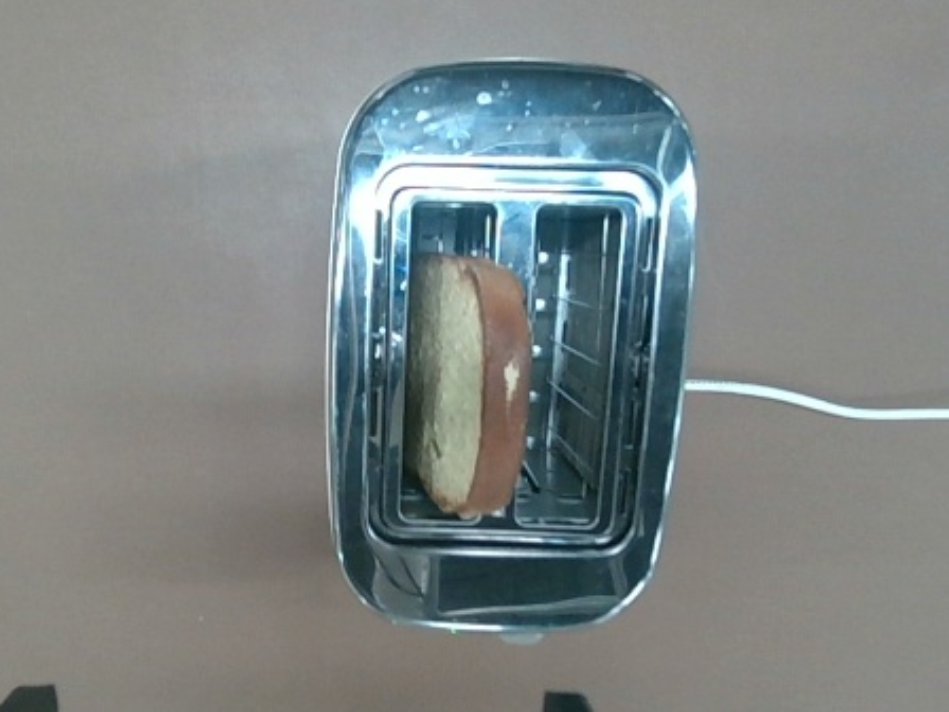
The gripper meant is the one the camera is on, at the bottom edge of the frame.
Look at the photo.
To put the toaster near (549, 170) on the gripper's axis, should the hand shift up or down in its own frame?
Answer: up
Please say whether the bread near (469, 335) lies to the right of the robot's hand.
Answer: yes
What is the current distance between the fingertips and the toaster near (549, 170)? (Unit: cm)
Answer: 24.7 cm
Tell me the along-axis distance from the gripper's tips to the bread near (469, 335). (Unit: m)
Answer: 0.164 m
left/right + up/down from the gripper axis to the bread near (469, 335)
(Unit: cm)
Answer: 5.3 cm to the right, 7.1 cm up
